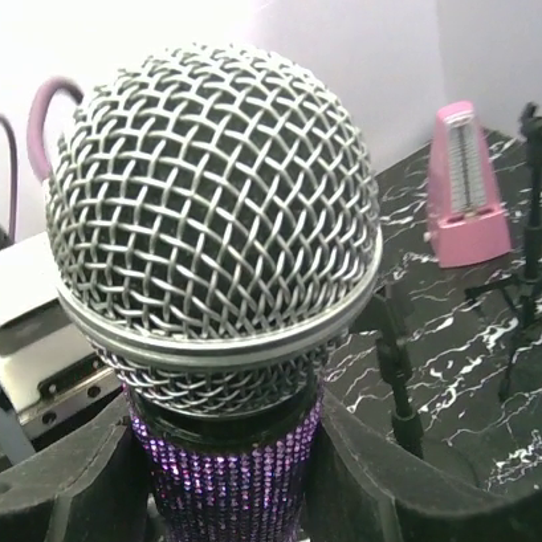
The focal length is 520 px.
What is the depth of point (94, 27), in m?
0.671
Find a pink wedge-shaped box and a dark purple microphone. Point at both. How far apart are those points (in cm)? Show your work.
Pink wedge-shaped box: at (468, 224), depth: about 66.7 cm
Dark purple microphone: at (215, 235), depth: about 6.8 cm
Difference across the image: about 32.5 cm
Depth difference = 66.7 - 6.8 = 59.9 cm
Straight-line distance = sqrt(difference across the image^2 + depth difference^2) = sqrt(32.5^2 + 59.9^2) = 68.1 cm
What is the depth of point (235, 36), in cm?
74.6
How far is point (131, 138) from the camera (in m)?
0.070
